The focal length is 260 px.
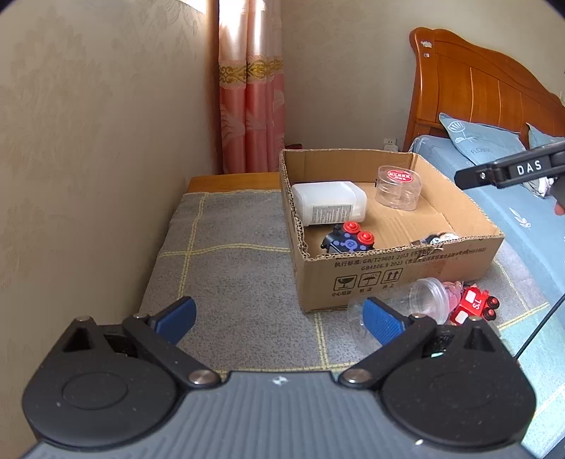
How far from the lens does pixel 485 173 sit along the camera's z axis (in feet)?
0.530

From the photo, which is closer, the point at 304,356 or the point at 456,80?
the point at 304,356

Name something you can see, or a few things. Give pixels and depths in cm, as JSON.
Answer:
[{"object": "pink curtain", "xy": [250, 116], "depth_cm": 66.0}, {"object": "red toy train", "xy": [475, 307], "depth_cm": 21.7}, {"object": "grey checked blanket", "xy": [230, 268], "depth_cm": 29.6}, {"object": "cardboard box", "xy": [398, 271], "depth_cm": 23.1}, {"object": "white plastic container", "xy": [328, 203], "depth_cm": 30.7}, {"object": "wooden headboard", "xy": [477, 88], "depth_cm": 97.9}]

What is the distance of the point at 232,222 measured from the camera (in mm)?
360

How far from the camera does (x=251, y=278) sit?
285 mm

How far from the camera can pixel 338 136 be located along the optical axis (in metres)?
1.360

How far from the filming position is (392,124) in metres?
1.306

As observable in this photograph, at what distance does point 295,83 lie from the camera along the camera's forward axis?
1.169 metres

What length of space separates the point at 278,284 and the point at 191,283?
9.6 cm

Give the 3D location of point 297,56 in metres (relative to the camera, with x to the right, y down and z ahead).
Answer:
(0.090, -0.891, 1.078)

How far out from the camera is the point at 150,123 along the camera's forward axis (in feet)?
1.003

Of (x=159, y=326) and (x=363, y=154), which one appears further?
(x=363, y=154)

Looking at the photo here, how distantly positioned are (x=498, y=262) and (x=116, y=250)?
1.696 ft

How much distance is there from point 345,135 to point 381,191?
1115 mm

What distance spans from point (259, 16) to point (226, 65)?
157 mm

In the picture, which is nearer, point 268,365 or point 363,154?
point 268,365

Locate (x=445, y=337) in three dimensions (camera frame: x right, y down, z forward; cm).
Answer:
(6.2, 3.8, 7.9)

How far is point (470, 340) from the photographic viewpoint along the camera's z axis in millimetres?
72
